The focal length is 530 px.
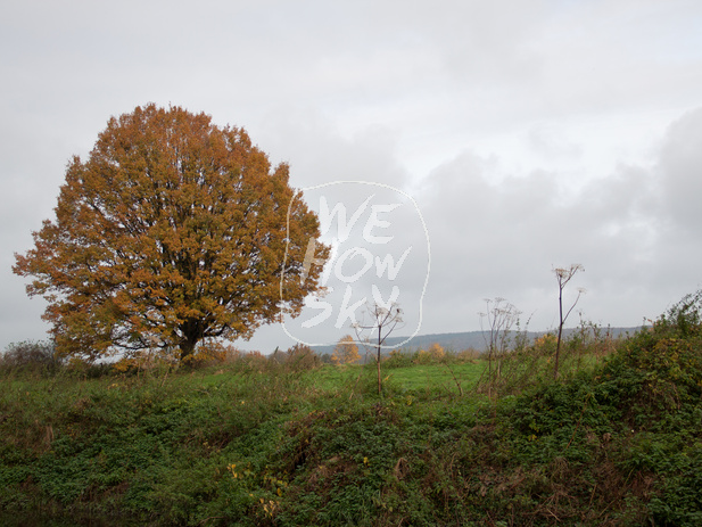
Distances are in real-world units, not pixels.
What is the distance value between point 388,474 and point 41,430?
28.8 feet

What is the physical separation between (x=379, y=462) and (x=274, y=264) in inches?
451

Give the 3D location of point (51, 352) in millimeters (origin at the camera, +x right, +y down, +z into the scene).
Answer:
(-11753, 3484, 21071)

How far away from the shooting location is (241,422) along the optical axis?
10.8 metres

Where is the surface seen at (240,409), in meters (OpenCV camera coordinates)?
(-2.33, 3.08, 11.31)

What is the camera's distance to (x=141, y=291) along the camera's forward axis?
17.1m

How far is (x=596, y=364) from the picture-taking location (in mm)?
9242

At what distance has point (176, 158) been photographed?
19.8 m

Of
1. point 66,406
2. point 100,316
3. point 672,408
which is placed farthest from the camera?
point 100,316

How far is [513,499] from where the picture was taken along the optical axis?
7000 millimetres

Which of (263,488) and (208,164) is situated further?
(208,164)

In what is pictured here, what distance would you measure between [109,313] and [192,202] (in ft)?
15.0

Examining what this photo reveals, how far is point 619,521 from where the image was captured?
633cm

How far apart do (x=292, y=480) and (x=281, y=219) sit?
11750 millimetres

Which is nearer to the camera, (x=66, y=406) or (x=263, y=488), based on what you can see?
(x=263, y=488)

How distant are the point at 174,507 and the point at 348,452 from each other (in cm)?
313

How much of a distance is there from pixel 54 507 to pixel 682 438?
10987 mm

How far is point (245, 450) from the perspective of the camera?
10.1m

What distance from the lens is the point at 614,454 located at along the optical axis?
7.28 m

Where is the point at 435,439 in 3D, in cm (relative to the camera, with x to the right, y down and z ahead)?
(132, 276, 837)

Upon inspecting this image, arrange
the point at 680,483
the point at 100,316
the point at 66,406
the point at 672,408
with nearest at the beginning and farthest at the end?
the point at 680,483 < the point at 672,408 < the point at 66,406 < the point at 100,316

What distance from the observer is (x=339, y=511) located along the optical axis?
767cm
